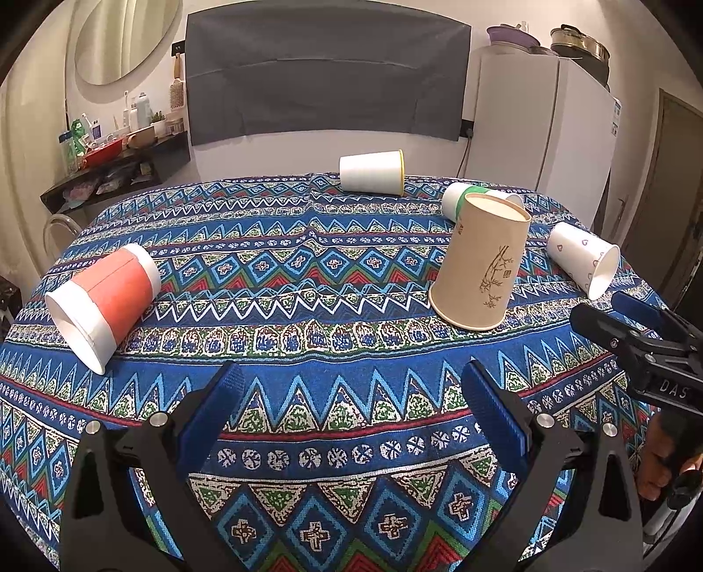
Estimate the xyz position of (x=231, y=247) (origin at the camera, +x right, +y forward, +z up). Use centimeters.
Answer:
(-12.5, 26.3, 4.1)

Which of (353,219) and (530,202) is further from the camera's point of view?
(530,202)

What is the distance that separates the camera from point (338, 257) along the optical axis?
256 millimetres

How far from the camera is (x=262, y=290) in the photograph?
21.4 cm

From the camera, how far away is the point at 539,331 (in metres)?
0.19

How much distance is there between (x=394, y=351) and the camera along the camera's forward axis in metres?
0.18

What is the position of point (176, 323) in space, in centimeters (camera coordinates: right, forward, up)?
(-13.6, 17.9, -2.8)

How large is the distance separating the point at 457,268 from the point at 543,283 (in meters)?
0.16

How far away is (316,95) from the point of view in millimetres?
843

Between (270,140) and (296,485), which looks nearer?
(296,485)

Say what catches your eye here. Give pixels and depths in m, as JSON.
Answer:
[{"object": "tabletop", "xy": [286, 237], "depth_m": 0.282}]

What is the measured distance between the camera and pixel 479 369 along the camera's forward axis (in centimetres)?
9.7

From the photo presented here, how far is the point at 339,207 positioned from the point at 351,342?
0.723 ft

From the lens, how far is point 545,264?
28.1 cm

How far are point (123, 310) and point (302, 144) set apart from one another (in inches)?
40.07

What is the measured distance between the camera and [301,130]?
3.041ft

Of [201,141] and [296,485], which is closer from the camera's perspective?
[296,485]

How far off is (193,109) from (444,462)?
1226 millimetres
